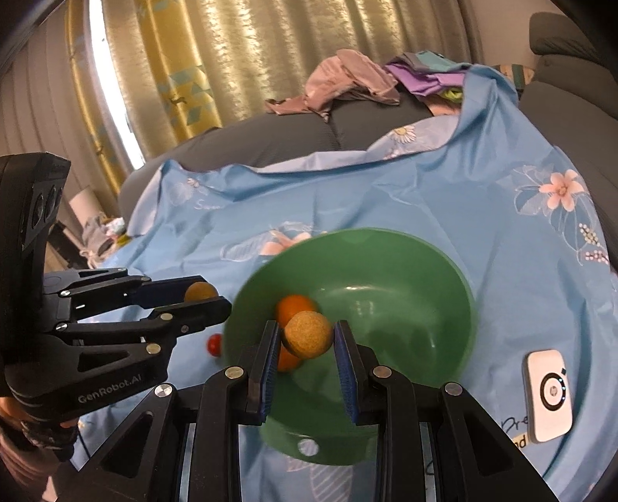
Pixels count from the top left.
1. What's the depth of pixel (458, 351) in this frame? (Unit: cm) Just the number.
13
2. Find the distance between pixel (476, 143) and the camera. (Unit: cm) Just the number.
43
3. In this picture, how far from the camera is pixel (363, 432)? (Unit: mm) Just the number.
97
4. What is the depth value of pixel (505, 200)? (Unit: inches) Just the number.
14
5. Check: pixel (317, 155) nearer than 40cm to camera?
No
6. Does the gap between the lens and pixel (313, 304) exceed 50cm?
No
